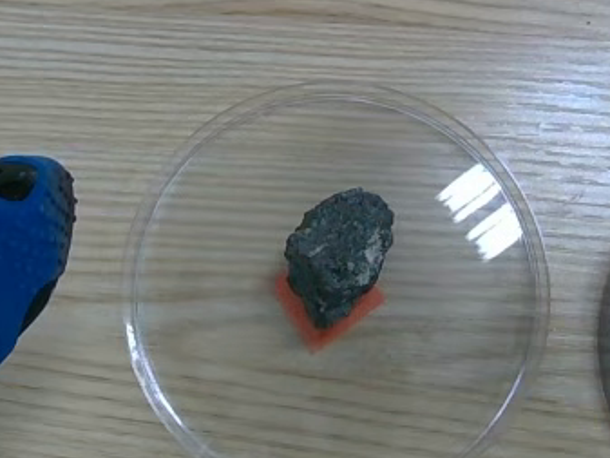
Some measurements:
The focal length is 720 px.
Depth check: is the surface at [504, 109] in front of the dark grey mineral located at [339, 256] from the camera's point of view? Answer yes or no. No
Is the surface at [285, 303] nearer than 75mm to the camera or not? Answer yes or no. No
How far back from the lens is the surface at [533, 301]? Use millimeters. 163
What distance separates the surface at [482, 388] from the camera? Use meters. 0.161
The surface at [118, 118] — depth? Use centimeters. 17.9
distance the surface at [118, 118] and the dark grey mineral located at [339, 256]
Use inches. 2.8
